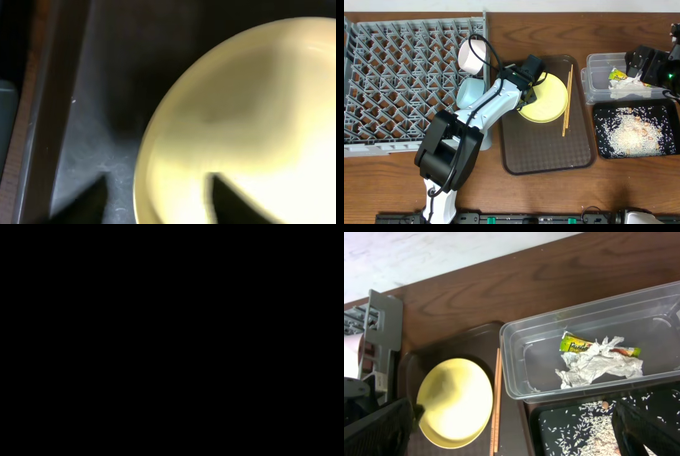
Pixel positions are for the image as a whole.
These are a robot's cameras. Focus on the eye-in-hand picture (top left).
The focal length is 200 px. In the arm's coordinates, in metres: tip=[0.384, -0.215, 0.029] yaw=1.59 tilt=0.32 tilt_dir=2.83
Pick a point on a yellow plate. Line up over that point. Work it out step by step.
Yellow plate: pixel (254, 112)
Going straight down, the gripper lands at: (152, 171)
Offset right in the image: about 0.056 m
Offset up in the image: about 0.031 m
Image right, in the arm's axes = (cos(yaw), sin(yaw)) = (cos(1.59), sin(1.59)) = (-0.019, 1.000)
Image up, in the arm's axes = (-sin(yaw), cos(yaw)) = (-1.000, -0.019)
Move = offset right * image right + offset up * image up = 0.056 * (-0.019, 1.000) + 0.031 * (-1.000, -0.019) = (-0.032, 0.055) m
Goal = tip + move = (0.384, -0.215) + (-0.032, 0.055) = (0.352, -0.160) m
Distance to move = sqrt((-0.032)^2 + 0.055^2) = 0.064 m
Lined up already (within 0.02 m)? 0.064 >= 0.02, so no
